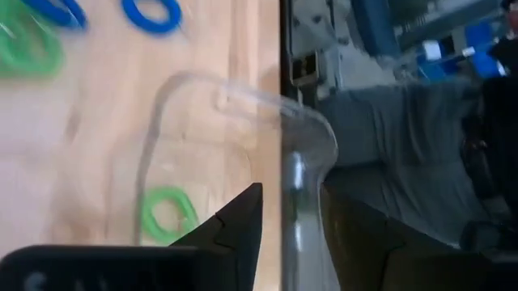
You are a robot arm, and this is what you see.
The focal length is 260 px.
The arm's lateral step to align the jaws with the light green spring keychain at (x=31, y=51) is 16.8 cm left.
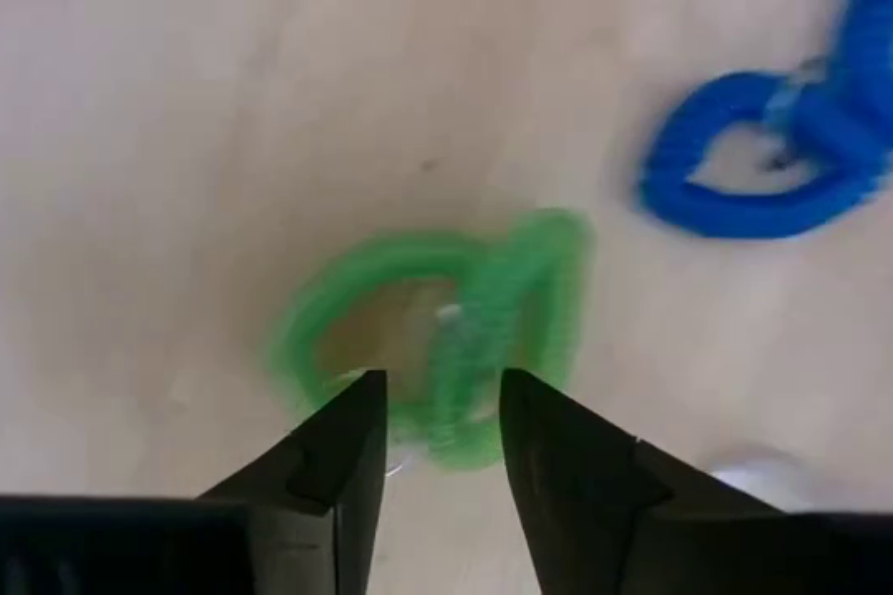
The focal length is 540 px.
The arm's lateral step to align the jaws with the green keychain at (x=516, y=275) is 1.8 cm right.
